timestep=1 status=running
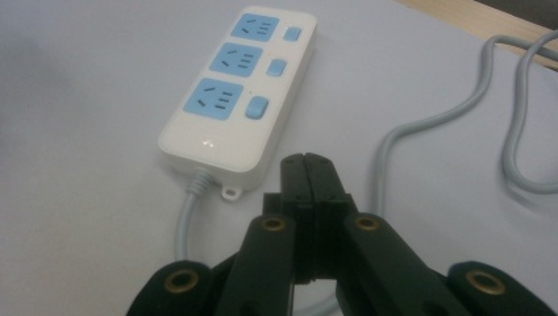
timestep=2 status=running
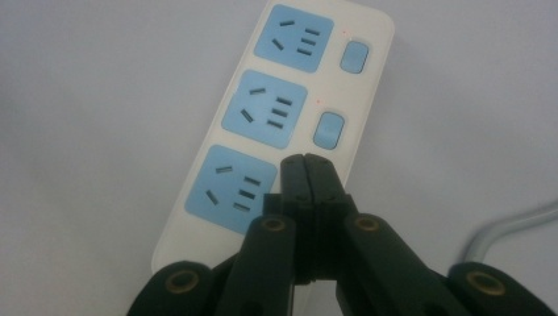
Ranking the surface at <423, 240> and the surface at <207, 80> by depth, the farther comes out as the surface at <207, 80>.
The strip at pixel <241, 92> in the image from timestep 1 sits 20.4 cm from the camera.
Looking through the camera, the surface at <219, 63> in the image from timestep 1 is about 22.1 cm away.
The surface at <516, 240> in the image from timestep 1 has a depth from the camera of 17.7 cm.
